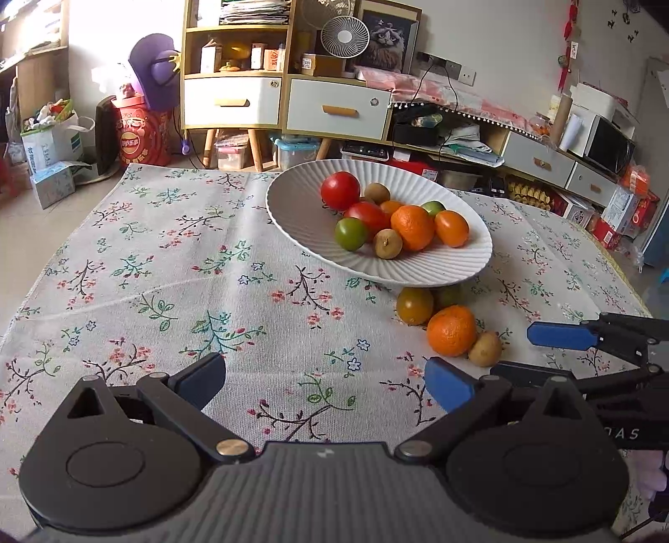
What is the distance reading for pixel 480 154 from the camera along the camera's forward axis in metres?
1.08

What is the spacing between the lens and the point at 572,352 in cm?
21.6

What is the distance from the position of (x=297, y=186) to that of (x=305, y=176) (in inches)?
0.88

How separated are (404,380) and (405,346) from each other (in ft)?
0.09

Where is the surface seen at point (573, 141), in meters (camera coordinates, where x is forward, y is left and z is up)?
(1.031, -1.214, 0.707)

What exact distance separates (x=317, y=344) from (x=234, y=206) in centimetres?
19.0

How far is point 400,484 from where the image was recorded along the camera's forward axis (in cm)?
4.7

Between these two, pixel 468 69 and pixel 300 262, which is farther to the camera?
pixel 468 69

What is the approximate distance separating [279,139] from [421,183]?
972mm

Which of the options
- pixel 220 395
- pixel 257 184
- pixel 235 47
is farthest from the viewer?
pixel 235 47

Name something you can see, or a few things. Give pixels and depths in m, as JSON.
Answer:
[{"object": "dark yellow-green fruit", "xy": [414, 305], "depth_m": 0.217}, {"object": "red drum", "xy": [138, 138], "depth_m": 0.989}, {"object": "small brown fruit", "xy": [485, 349], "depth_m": 0.193}, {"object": "white ribbed bowl", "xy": [293, 209], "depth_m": 0.267}, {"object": "floral cloth", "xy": [167, 272], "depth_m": 0.229}]

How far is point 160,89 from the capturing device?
35.03 inches

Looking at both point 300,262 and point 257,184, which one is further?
point 257,184

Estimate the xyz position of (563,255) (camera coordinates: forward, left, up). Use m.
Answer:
(0.351, -0.344, 0.045)

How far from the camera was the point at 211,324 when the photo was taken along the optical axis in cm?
20.2

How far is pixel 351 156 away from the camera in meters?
1.12

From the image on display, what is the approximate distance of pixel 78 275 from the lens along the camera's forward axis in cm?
21.1

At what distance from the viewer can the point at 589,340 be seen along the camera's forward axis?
155 millimetres
